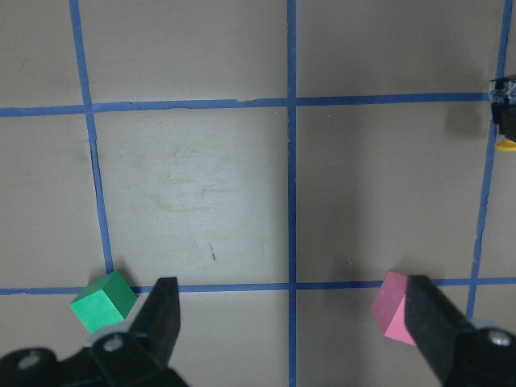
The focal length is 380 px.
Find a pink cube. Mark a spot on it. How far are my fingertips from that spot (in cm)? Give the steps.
Where the fingertips would meet: pixel (291, 283), depth ~ 15.9 cm
Pink cube: pixel (388, 308), depth ~ 46.1 cm
Forward = object depth - fingertip depth = 46.1 - 15.9 = 30.2 cm
Right of the fingertips ~ 14.0 cm
Down from the fingertips ~ 10.3 cm
Distance = sqrt(forward**2 + right**2 + down**2) = sqrt(30.2**2 + 14.0**2 + 10.3**2) = 34.8 cm
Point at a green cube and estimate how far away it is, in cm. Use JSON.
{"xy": [105, 302], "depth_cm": 45.2}
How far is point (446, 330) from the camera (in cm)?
11.1
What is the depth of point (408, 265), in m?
0.488
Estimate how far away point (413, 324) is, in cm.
13.6
